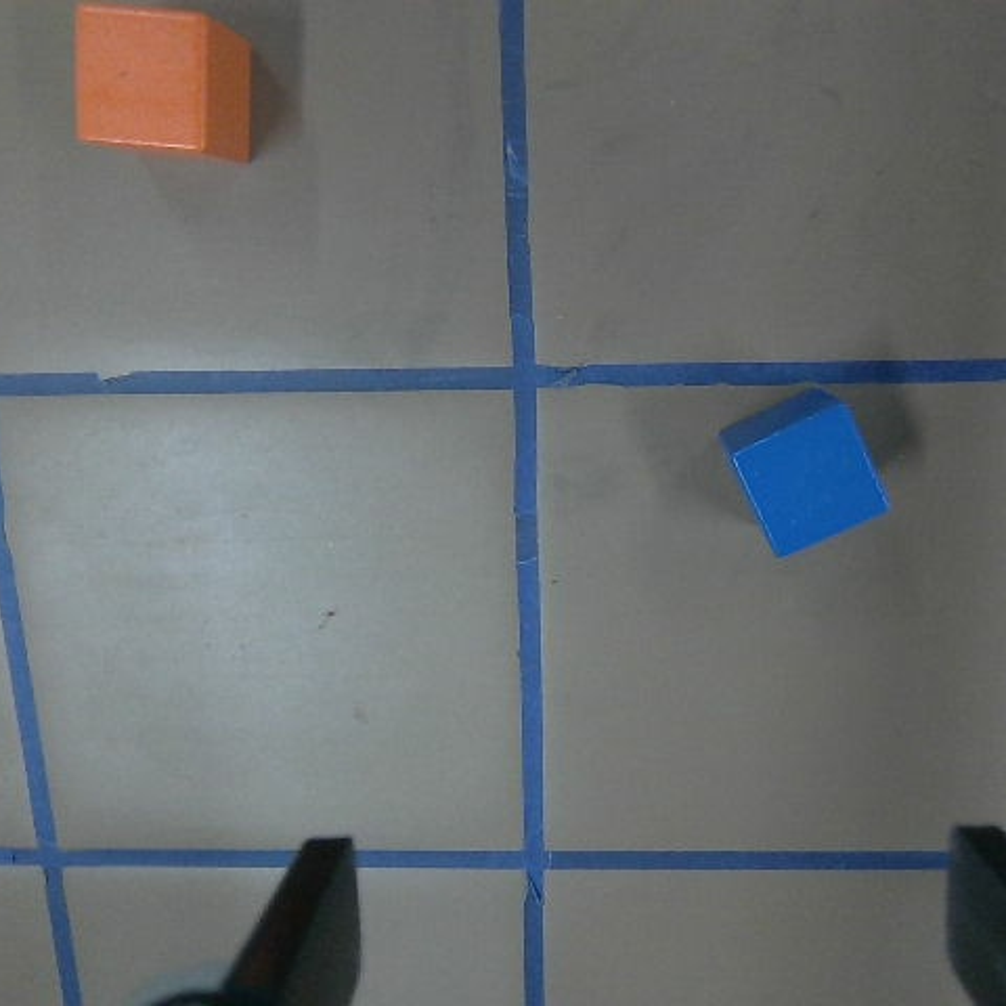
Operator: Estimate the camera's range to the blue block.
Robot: 38.5 centimeters
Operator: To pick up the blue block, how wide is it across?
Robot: 4.9 centimeters
